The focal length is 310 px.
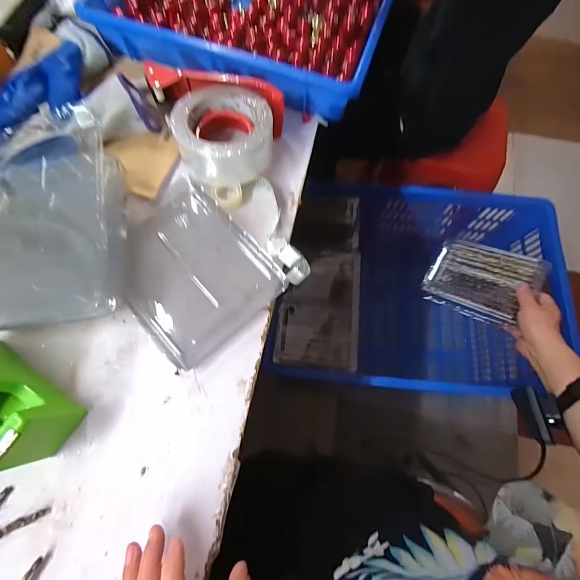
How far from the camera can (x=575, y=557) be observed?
21.2 centimetres

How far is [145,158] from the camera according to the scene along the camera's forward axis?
395mm

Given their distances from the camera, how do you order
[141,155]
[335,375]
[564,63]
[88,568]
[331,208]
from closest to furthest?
[88,568], [141,155], [335,375], [331,208], [564,63]

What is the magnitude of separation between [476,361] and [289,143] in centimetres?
94.0

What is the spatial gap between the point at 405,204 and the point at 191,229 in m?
0.608

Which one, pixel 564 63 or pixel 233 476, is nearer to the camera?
pixel 233 476

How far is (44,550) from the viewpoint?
0.279m

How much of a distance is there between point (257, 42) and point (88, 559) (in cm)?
60.0

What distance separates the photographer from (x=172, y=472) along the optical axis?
30.1cm

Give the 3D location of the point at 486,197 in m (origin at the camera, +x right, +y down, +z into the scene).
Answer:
(0.487, -0.229, 0.771)

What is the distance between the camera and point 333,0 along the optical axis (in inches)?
17.26

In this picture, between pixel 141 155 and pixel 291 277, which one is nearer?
pixel 291 277

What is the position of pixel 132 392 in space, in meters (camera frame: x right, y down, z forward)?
(-0.163, 0.106, 0.323)

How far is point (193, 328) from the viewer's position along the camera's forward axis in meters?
0.333

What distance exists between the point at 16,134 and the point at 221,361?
34.8 centimetres

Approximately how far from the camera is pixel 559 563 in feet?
0.710

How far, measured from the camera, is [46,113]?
37.2cm

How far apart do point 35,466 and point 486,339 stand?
1060 millimetres

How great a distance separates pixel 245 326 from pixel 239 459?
0.131 meters

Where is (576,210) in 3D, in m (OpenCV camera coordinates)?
(1.320, -0.368, 1.432)

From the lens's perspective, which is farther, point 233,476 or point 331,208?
point 331,208

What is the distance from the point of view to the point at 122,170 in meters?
0.353

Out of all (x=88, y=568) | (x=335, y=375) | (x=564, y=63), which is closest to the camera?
(x=88, y=568)
